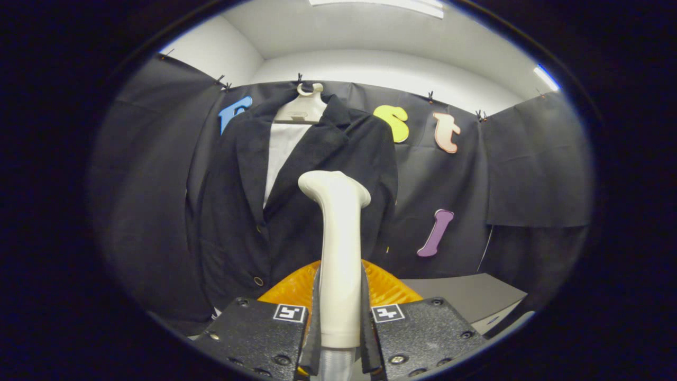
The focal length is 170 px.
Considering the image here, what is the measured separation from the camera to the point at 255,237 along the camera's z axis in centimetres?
27.0

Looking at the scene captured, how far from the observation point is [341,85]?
815mm

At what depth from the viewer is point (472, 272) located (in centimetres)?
70.4

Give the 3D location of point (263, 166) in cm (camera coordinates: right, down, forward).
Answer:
(-14.9, -5.7, 28.9)

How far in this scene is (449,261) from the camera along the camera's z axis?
758 millimetres

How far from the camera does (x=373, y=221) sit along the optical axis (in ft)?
0.942

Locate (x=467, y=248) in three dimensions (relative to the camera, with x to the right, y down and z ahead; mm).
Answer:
(708, 363, 729)

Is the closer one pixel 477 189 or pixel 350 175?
pixel 350 175

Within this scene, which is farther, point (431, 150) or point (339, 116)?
point (431, 150)

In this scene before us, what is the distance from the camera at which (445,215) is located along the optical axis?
0.766m

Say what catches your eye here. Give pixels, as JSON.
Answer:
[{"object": "pale hanger", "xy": [304, 108]}]

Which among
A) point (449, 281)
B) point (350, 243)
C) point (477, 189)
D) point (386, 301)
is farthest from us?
point (477, 189)

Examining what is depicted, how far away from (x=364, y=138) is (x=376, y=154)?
0.045 meters

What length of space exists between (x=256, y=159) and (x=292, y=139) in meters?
0.080

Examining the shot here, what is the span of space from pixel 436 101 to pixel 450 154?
15.86 inches

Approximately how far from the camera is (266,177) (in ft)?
0.953

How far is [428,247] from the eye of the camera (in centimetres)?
77.4

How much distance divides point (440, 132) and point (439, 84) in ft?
1.759
